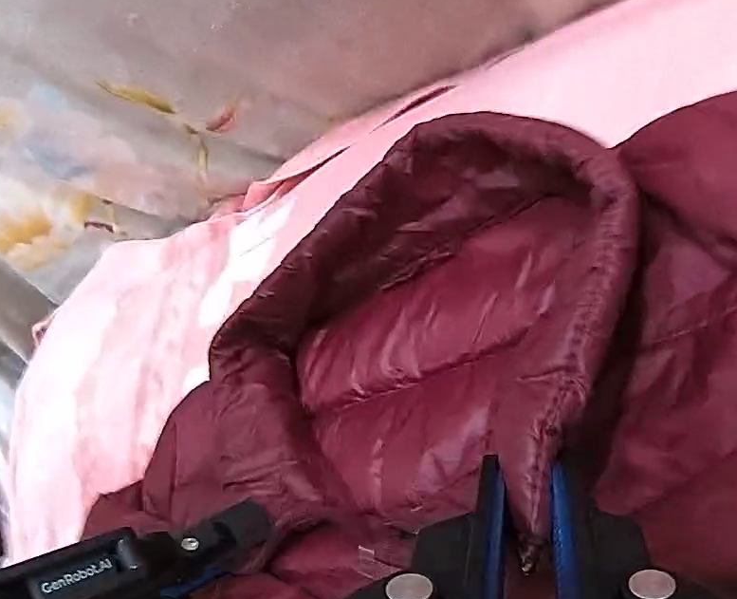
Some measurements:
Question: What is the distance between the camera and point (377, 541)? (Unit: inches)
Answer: 7.8in.

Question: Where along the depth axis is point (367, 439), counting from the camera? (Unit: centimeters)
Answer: 22.3cm.

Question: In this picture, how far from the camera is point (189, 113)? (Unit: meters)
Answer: 0.431m.

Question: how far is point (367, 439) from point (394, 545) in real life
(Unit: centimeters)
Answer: 4.4cm.

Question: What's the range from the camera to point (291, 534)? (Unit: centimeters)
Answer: 22.8cm.

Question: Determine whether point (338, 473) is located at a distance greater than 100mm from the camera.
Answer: Yep.

